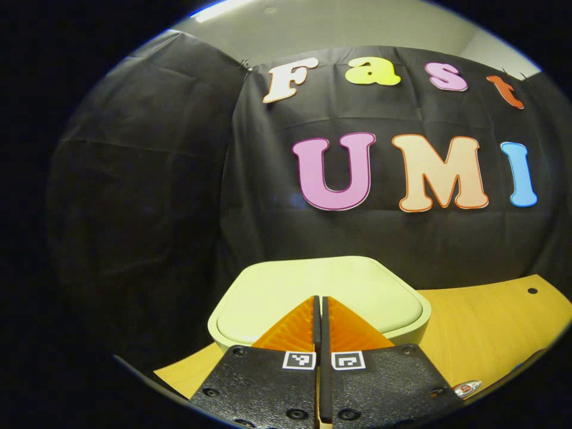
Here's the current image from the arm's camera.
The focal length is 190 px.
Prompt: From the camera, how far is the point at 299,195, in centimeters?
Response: 71 cm

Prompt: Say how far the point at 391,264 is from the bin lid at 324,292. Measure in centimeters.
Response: 52 cm

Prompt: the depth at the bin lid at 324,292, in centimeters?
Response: 18 cm

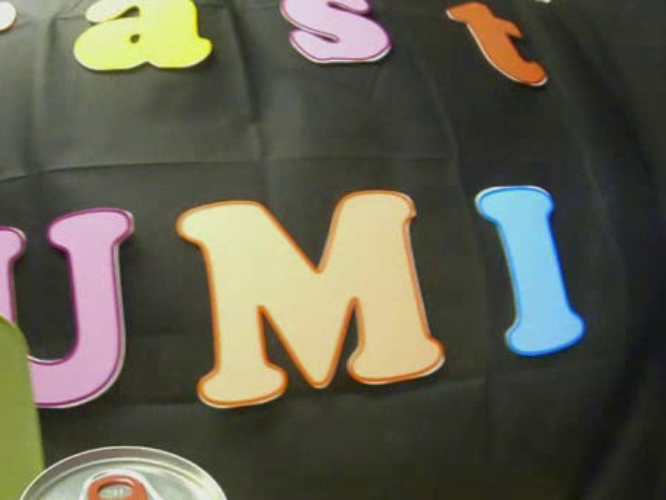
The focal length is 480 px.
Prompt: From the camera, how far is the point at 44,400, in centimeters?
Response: 50 cm

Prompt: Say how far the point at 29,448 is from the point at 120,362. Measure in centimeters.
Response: 35 cm

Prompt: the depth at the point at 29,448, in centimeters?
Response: 21 cm

